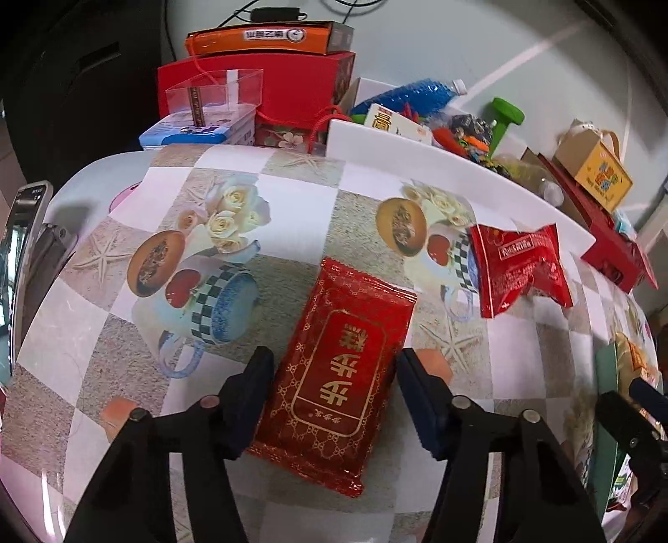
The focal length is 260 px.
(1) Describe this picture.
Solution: A black gripper reaches over a checkered tablecloth printed with cups, fruit and flowers, with a flat red packet between its fingers and assorted boxes and clutter behind.
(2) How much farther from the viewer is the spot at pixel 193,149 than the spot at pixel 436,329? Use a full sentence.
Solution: The spot at pixel 193,149 is farther from the camera than the spot at pixel 436,329 by 3.8 cm.
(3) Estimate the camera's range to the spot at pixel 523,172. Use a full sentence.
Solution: By my estimate, the spot at pixel 523,172 is 33.0 cm from the camera.
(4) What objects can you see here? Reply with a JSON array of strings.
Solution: ["black gripper fingers", "flat red packet with gold writing", "small red snack packet", "patterned tablecloth", "orange and black box", "red box", "clear plastic container", "blue plastic bottle", "white tray of clutter", "yellow-brown box with a handle"]
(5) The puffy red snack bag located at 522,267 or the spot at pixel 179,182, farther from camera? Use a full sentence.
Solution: Ranking the puffy red snack bag located at 522,267 and the spot at pixel 179,182 by depth, the farther comes out as the spot at pixel 179,182.
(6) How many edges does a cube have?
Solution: A cube has twelve edges.
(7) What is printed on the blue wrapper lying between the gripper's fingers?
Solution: The wrapper is red, with gold Chinese characters.
